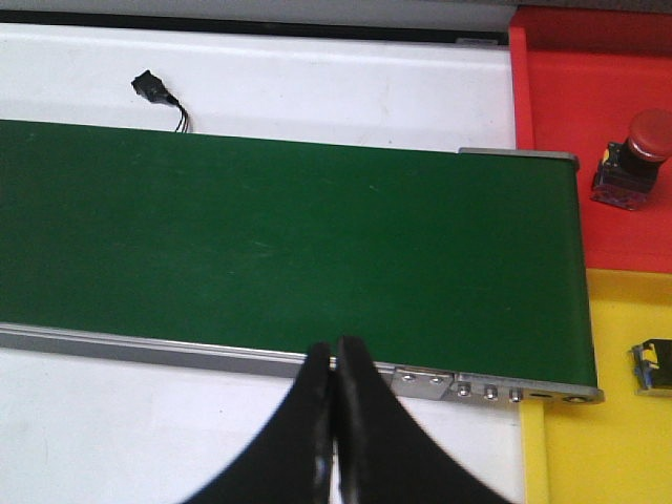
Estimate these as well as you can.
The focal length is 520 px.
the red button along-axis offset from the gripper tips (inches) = 10.0
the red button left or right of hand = right
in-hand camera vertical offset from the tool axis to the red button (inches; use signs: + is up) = 0.8
